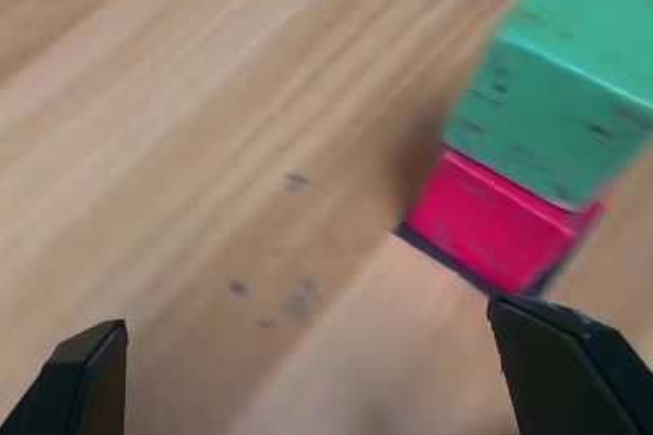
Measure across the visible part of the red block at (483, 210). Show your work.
Physical size: about 4.0 cm
Endpoints: (429, 182), (563, 253)
Size in pixels = sqrt((563 - 429)^2 + (253 - 182)^2) = 152 px
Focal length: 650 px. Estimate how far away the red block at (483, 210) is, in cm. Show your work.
Distance from the camera = focal length * physical size / size in pixels = 650 * 4.0 / 152 = 17.1 cm
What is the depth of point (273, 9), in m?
0.244
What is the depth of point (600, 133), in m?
0.140
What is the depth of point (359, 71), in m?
0.233
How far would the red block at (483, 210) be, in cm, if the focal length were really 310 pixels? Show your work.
Distance from the camera = focal length * physical size / size in pixels = 310 * 4.0 / 152 = 8.2 cm
